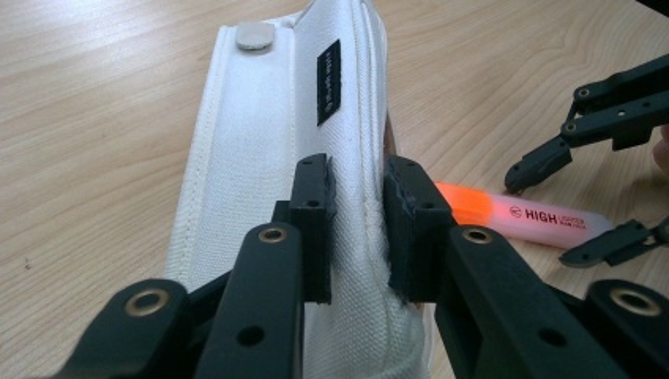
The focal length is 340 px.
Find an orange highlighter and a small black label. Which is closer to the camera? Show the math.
Orange highlighter: pixel (559, 226), depth ≈ 19.7 cm
Small black label: pixel (330, 82), depth ≈ 15.1 cm
Comparison: 15.1 < 19.7
Answer: small black label
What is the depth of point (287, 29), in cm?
24.3
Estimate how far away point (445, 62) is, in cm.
28.7
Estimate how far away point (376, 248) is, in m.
0.096
